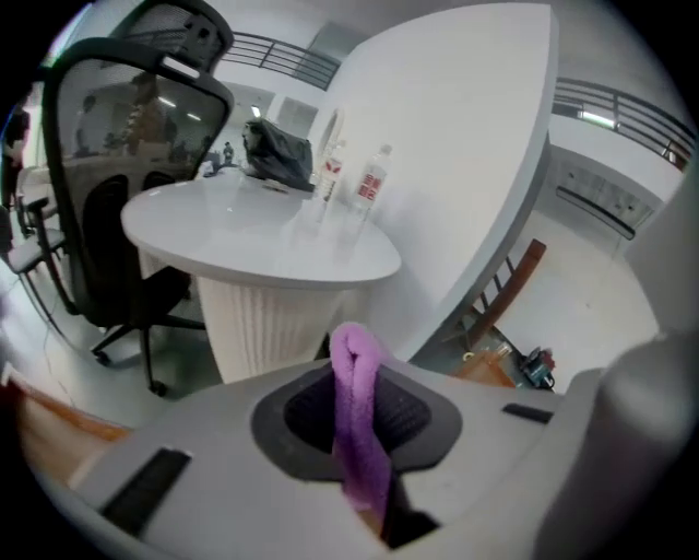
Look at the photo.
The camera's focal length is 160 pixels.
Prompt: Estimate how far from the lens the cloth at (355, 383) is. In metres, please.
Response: 0.084 m.

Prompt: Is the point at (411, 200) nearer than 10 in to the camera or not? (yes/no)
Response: No.

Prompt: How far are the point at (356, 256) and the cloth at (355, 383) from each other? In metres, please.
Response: 0.130 m.

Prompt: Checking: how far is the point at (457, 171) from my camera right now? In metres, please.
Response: 0.353 m.

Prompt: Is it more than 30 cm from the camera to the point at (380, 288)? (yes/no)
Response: Yes.

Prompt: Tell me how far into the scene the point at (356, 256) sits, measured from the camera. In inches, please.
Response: 7.2 in.

